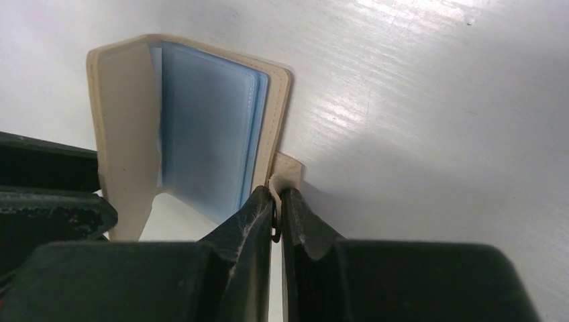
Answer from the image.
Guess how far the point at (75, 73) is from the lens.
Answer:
About 8.9 inches.
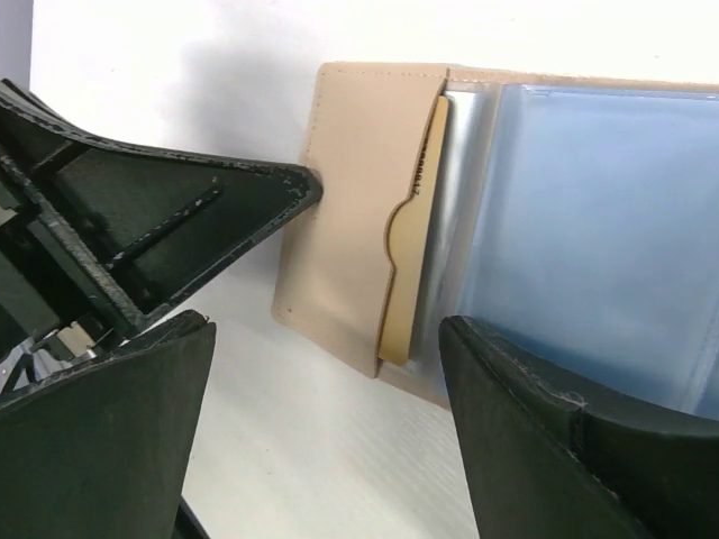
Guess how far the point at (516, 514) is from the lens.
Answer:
About 3.7 inches.
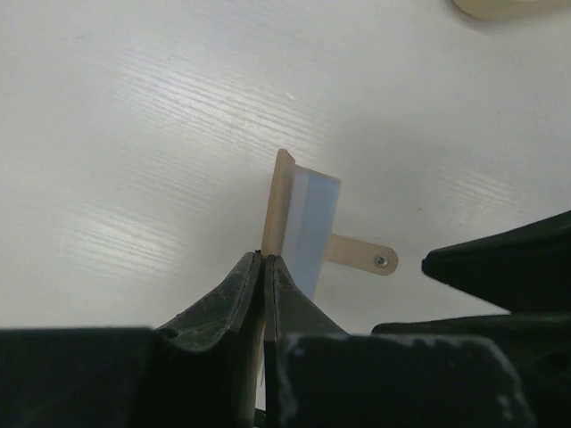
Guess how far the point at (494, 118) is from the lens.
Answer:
About 11.8 inches.
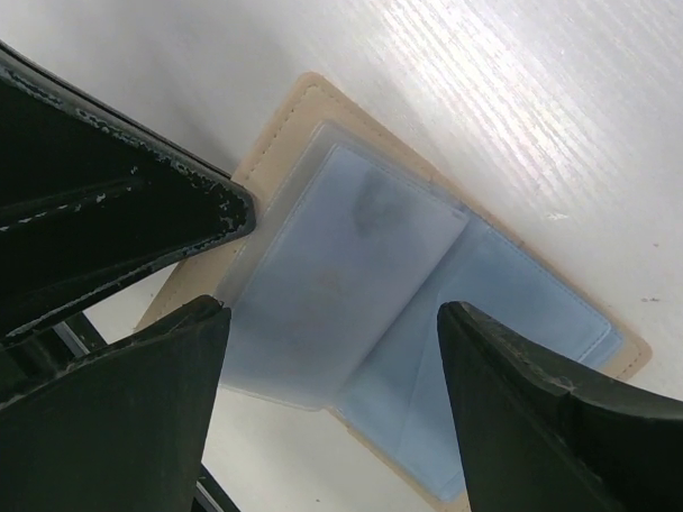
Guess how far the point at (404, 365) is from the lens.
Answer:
About 7.5 inches.
